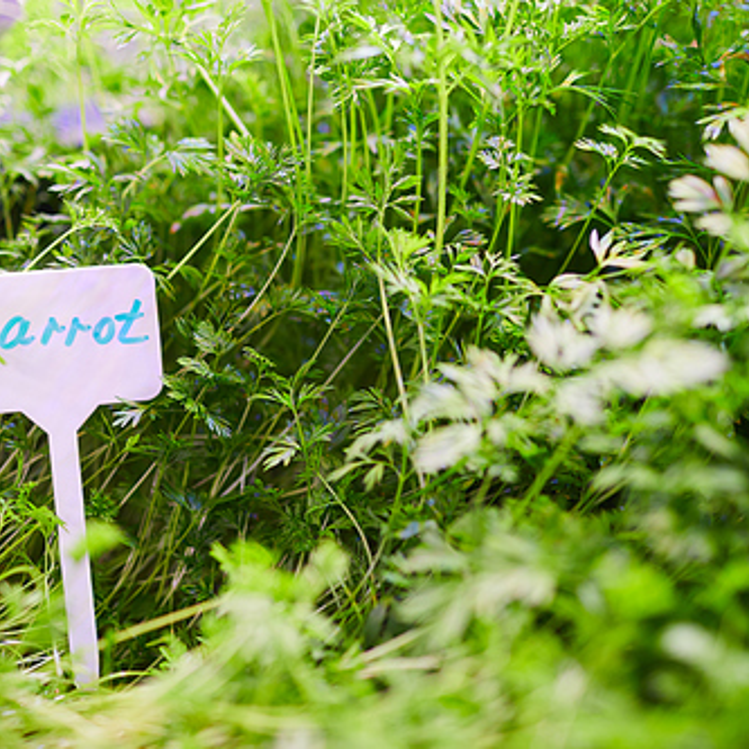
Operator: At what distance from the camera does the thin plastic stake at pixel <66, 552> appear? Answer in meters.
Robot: Around 0.250 meters.
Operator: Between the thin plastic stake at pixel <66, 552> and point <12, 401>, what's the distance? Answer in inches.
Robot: Around 2.0 inches.
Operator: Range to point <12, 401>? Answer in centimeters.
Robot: Around 25.7 centimeters.
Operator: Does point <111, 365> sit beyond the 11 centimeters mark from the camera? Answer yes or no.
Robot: Yes.
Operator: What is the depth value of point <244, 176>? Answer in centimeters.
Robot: Around 26.8 centimeters.
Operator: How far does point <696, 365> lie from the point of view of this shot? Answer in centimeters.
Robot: Around 16.9 centimeters.
